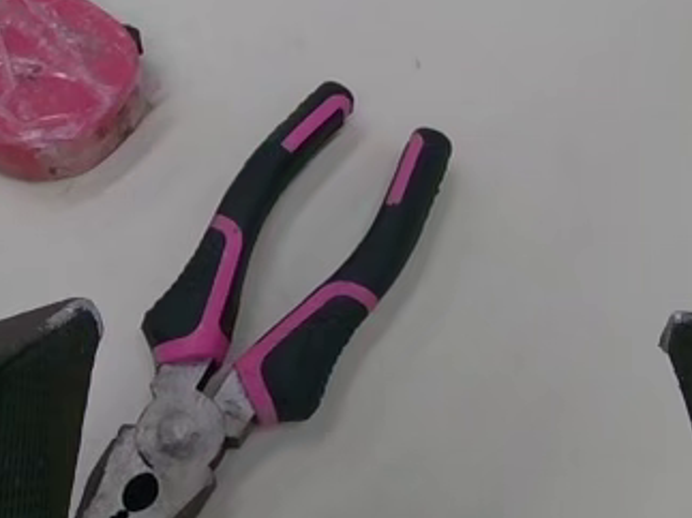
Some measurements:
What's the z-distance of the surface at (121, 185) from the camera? That's 0.241 meters.
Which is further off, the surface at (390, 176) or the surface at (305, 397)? The surface at (390, 176) is more distant.
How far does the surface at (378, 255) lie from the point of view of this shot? Around 0.222 meters.
